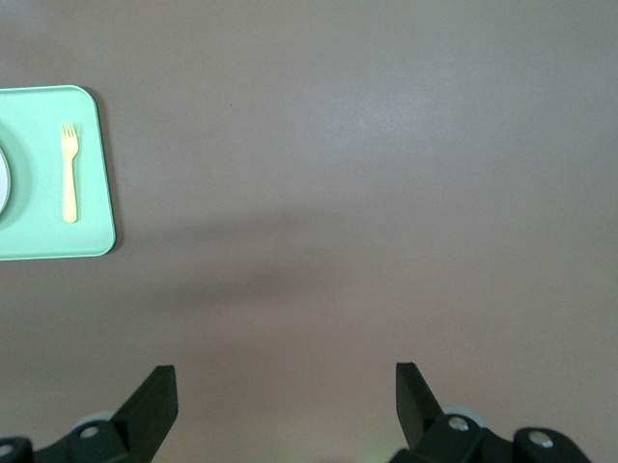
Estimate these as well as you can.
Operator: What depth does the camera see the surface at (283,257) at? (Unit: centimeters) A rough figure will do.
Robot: Roughly 61 cm from the viewpoint.
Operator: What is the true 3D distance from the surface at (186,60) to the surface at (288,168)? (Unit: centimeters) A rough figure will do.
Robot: Somewhere around 22 cm.
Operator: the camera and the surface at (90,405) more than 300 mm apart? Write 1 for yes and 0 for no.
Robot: 1
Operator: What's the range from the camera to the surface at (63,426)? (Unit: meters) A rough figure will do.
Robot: 0.68 m from the camera.
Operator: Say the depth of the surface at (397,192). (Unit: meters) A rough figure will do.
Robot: Somewhere near 0.58 m.
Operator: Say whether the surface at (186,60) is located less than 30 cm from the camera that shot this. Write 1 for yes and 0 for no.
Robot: 0
